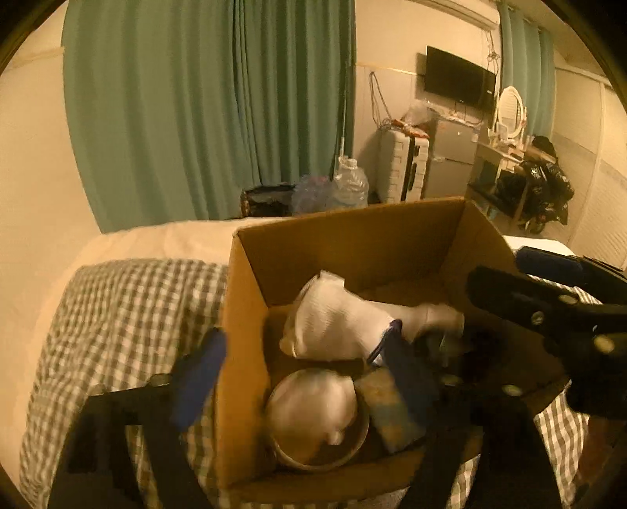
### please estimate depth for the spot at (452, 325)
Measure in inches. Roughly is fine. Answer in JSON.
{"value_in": 7}

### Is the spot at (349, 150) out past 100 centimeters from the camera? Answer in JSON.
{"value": true}

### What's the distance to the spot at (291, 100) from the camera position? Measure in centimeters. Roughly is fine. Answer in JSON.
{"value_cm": 162}

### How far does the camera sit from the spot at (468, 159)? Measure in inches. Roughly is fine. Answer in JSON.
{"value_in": 55}

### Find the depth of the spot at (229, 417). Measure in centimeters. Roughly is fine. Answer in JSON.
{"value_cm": 10}

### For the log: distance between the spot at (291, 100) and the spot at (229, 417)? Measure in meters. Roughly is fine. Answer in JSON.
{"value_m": 2.09}

